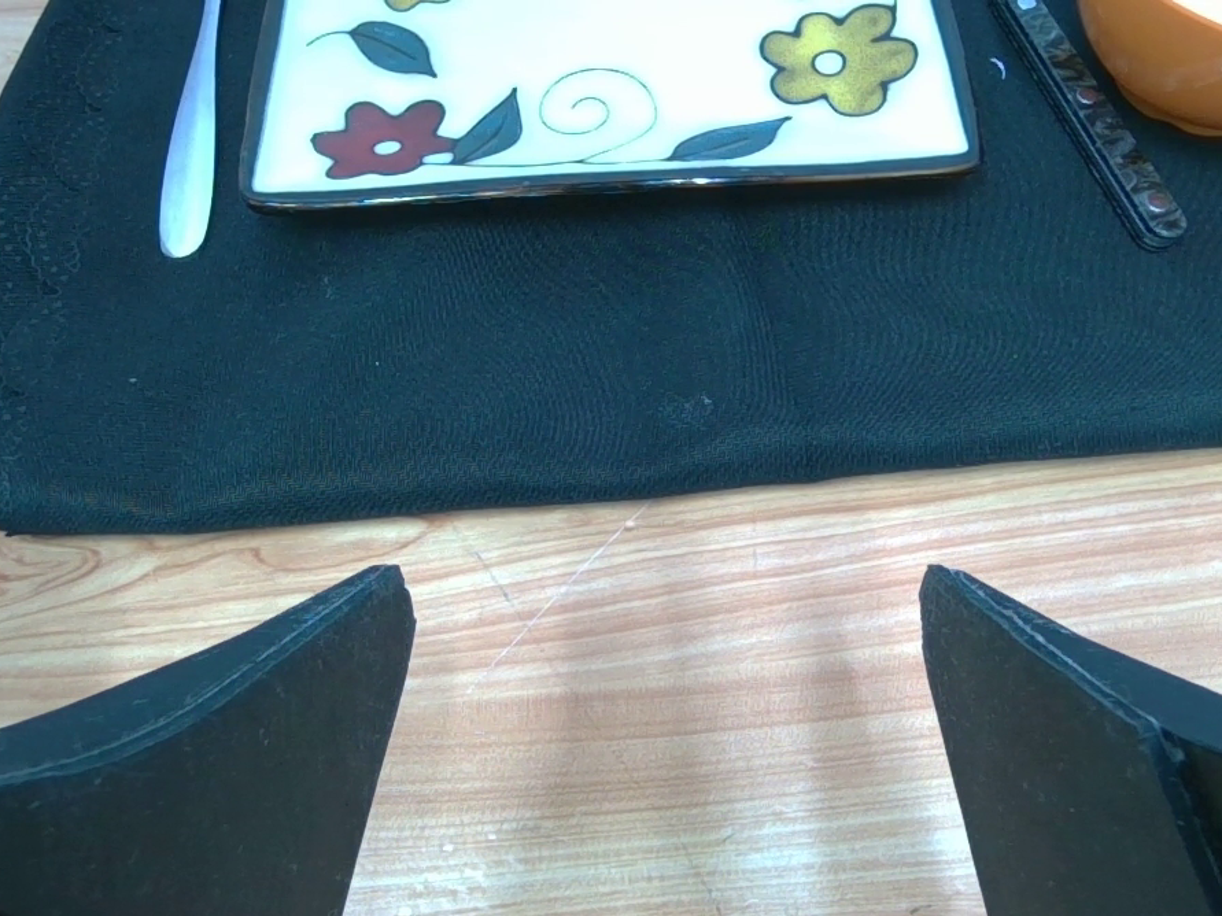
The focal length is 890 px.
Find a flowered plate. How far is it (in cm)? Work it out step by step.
Position in the image: (425, 98)
Endpoints: (251, 104), (971, 104)
Size in pixels = 971 - 251 = 720 px
True size ≈ 21.2 cm
Distance from the camera = focal length · true size / size in pixels = 890 · 21.2 / 720 = 26.2 cm
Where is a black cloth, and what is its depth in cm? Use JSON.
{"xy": [590, 347], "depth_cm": 23.6}
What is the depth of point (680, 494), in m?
0.228
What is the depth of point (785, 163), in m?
0.249
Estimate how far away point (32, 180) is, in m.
0.250
